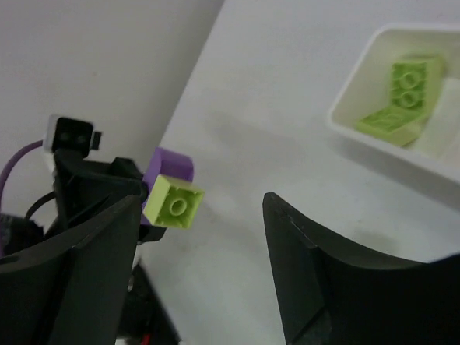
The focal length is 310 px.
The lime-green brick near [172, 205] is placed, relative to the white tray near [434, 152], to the left in this shot.
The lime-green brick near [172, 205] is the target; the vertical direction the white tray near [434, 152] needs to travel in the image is down.
